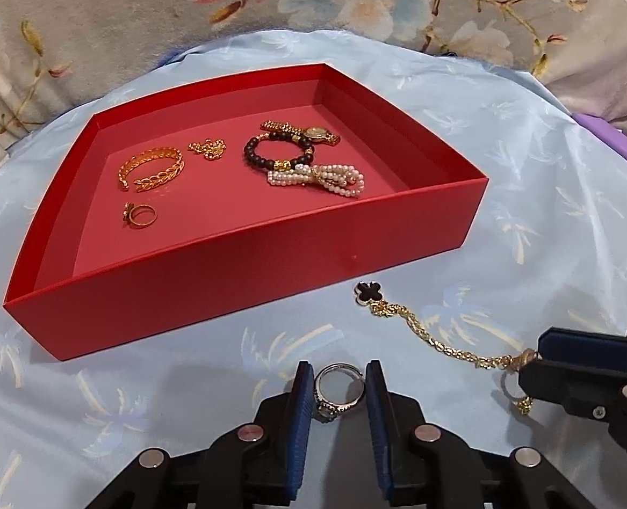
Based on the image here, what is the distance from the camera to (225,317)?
15.2cm

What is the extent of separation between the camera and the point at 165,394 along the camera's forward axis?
0.12m

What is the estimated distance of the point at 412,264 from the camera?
0.18 metres

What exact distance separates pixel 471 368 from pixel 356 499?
77mm

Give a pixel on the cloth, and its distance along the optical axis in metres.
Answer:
[526, 160], 0.274 metres

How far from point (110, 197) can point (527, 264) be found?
306mm

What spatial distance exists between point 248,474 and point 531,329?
0.503 feet

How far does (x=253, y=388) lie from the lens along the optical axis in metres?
0.13

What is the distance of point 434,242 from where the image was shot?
0.567ft

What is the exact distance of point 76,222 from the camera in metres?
0.19

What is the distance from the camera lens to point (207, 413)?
11.8cm

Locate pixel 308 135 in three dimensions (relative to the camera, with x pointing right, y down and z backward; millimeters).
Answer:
(-5, -102, -269)

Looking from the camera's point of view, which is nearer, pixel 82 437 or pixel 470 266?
pixel 82 437

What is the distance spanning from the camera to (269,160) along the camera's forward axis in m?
0.23

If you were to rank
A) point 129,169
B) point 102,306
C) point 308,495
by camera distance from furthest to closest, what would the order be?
point 129,169
point 102,306
point 308,495

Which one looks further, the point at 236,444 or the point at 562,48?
the point at 562,48

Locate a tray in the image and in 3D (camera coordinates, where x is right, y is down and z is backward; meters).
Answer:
(252, 278), at (-0.027, 0.010, -0.142)

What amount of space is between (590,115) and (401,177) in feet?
1.94

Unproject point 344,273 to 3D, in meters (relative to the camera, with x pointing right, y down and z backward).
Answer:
(0.015, 0.009, -0.162)
